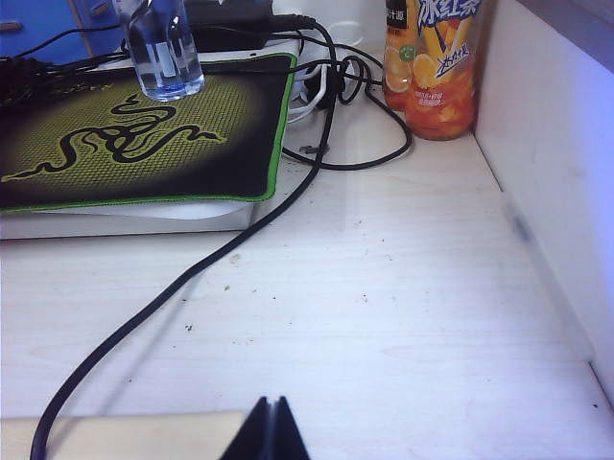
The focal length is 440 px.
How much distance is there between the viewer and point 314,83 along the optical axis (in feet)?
1.524

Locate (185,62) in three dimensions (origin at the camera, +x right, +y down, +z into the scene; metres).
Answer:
(-0.112, -0.146, 0.385)

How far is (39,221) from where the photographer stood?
12.95 inches

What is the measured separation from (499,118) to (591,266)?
6.58 inches

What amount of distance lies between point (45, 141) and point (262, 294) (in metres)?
0.224

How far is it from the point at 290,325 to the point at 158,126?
199mm

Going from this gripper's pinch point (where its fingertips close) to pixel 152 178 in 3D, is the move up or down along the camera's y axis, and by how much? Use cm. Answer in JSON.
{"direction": "up", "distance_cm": 7.1}

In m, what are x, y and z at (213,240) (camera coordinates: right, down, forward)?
(-0.078, 0.009, 0.341)

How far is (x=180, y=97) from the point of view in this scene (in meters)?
0.396

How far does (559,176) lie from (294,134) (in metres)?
0.268

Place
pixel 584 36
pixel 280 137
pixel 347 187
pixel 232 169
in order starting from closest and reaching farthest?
pixel 584 36, pixel 232 169, pixel 280 137, pixel 347 187

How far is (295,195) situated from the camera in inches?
14.82

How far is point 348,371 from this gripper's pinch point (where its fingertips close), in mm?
158

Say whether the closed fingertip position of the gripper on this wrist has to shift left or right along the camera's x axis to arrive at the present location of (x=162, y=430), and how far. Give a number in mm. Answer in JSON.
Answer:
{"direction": "left", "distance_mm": 68}

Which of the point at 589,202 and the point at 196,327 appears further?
the point at 196,327

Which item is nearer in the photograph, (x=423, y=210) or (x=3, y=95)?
(x=423, y=210)

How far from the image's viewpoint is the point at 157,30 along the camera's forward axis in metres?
0.357

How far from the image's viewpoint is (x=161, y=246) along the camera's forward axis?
341 millimetres

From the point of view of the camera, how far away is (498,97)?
0.363 m

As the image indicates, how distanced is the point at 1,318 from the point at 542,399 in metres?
0.340

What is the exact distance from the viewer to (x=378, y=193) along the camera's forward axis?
0.372 m

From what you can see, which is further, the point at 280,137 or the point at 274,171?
the point at 280,137

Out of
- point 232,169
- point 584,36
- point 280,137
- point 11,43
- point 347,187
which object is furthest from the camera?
point 11,43

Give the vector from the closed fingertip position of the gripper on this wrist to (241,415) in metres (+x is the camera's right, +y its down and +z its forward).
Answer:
(-0.028, 0.061, 0.134)

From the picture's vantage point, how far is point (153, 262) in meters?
0.328

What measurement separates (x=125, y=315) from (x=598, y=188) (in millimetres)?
292

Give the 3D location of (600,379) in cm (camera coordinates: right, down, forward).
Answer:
(15.2, 8.0, 23.1)
